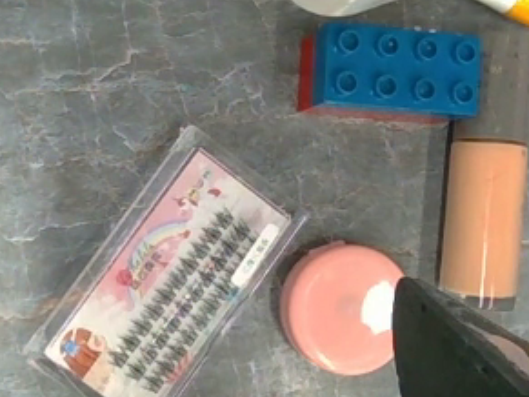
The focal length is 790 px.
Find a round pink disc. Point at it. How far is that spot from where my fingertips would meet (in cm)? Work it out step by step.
Where the fingertips would meet: pixel (180, 299), depth ≈ 14.9 cm
Round pink disc: pixel (340, 281), depth ≈ 32.7 cm
Forward = object depth − fingertip depth = 32.7 − 14.9 = 17.8 cm
Right of the fingertips ≈ 6.4 cm
Down from the fingertips ≈ 1.5 cm
Total distance = √(forward² + right² + down²) = √(17.8² + 6.4² + 1.5²) = 19.0 cm
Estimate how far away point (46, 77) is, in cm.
32.7
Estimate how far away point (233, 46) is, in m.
0.338
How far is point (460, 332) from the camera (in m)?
0.113
